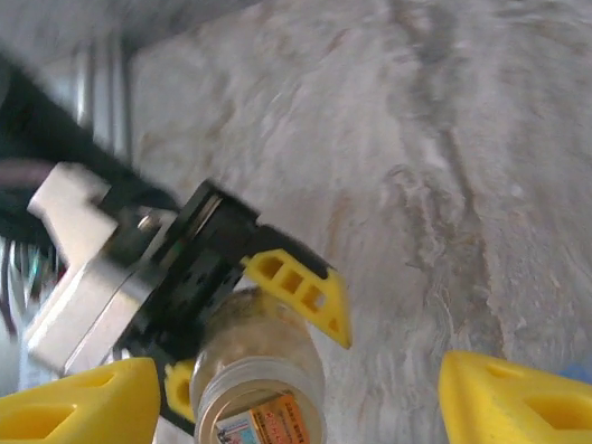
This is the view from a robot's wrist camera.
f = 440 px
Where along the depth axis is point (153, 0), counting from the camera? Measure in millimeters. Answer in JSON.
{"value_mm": 597}
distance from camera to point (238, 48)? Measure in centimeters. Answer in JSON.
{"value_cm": 54.3}
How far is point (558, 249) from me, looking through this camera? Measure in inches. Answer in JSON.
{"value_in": 14.0}
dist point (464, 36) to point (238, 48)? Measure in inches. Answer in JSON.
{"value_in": 10.5}
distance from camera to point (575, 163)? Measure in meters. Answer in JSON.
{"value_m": 0.379}
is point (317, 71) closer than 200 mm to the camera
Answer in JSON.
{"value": false}
